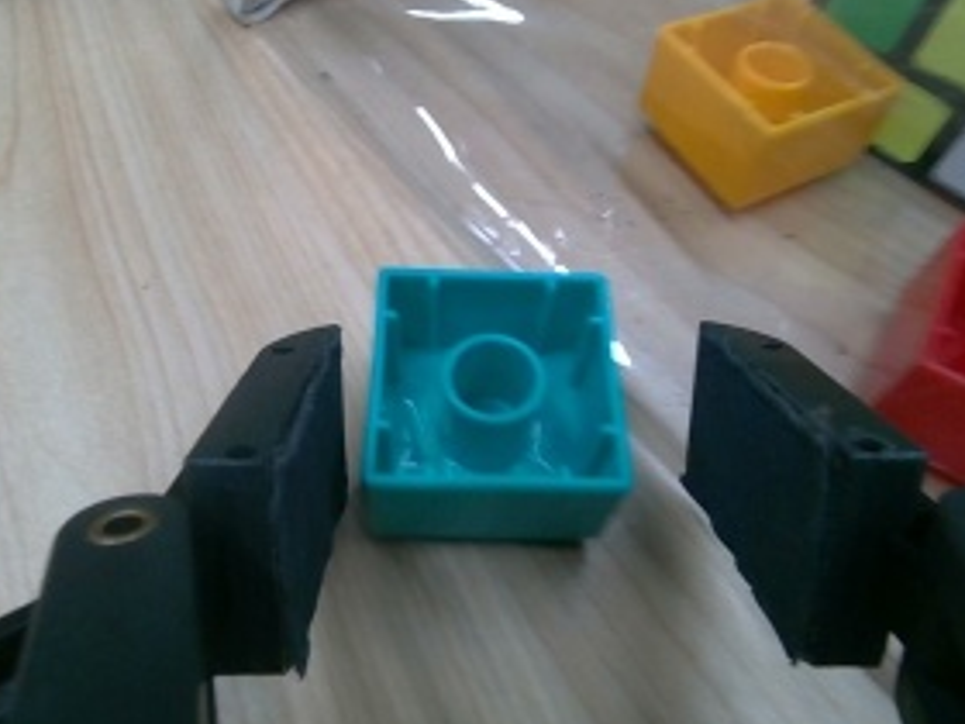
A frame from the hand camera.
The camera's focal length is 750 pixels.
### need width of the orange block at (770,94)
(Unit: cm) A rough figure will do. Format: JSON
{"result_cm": 4}

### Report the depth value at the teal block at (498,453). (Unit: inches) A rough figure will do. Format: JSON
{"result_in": 3}

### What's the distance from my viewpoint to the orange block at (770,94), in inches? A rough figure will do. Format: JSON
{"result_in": 5}

